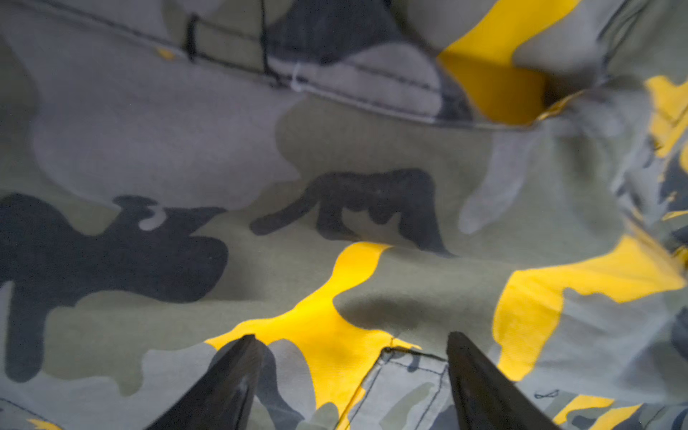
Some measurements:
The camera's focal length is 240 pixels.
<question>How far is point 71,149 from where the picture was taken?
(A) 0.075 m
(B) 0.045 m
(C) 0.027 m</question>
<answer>(A) 0.075 m</answer>
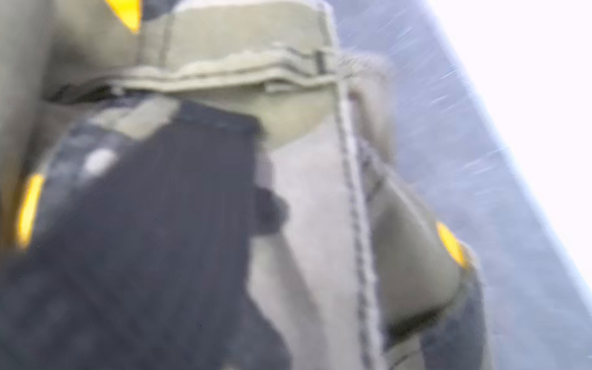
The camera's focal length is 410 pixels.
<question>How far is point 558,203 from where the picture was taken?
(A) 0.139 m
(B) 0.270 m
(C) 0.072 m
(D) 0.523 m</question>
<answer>(D) 0.523 m</answer>
